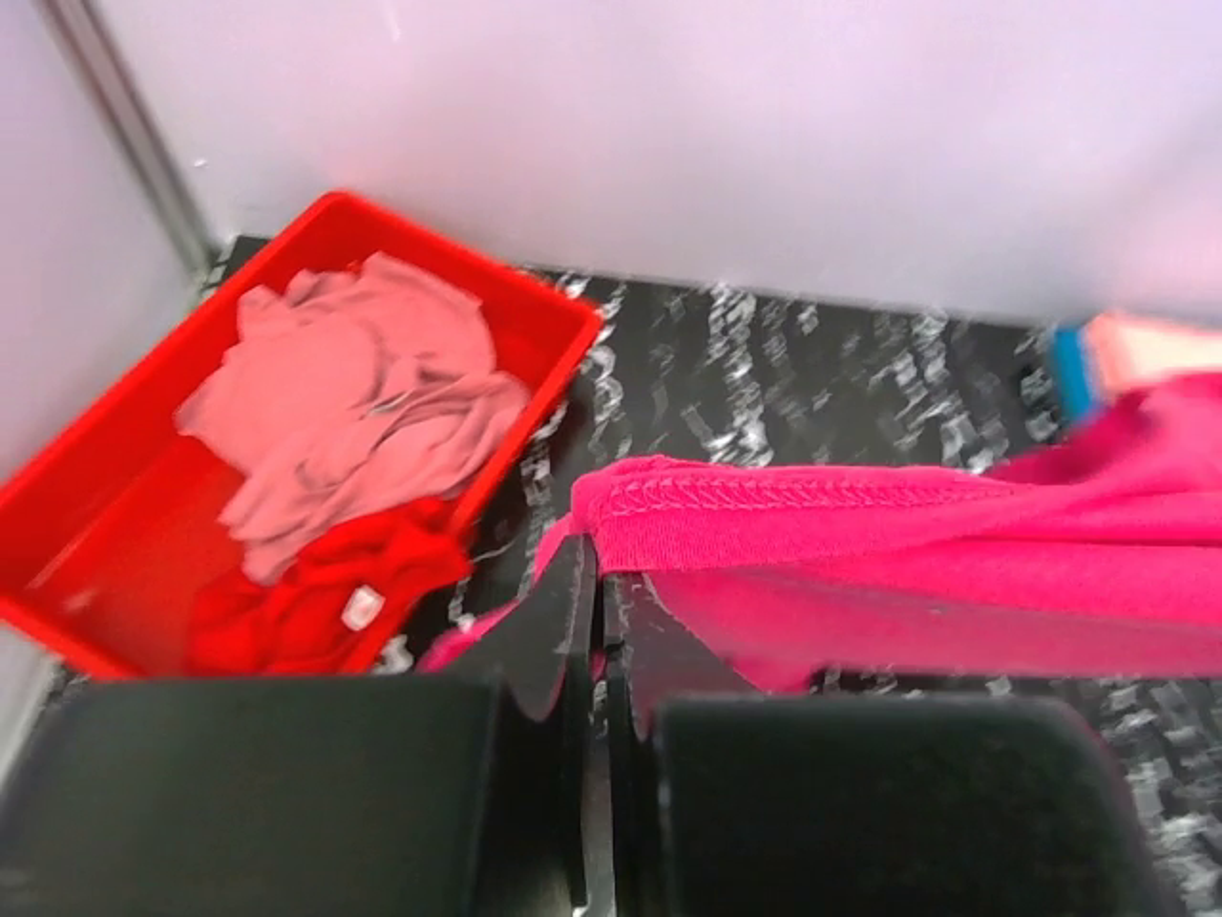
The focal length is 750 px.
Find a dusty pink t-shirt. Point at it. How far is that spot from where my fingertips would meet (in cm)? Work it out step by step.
Where the fingertips would meet: at (604, 562), depth ≈ 14.9 cm
Dusty pink t-shirt: at (354, 411), depth ≈ 57.9 cm
Ahead = object depth - fingertip depth = 57.9 - 14.9 = 43.0 cm
Right of the fingertips ≈ -20.0 cm
Down from the fingertips ≈ -6.1 cm
Straight-line distance = sqrt(ahead^2 + right^2 + down^2) = sqrt(43.0^2 + (-20.0)^2 + (-6.1)^2) = 47.8 cm
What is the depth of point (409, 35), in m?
0.558
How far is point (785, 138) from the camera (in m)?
0.621
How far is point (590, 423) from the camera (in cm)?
68.3
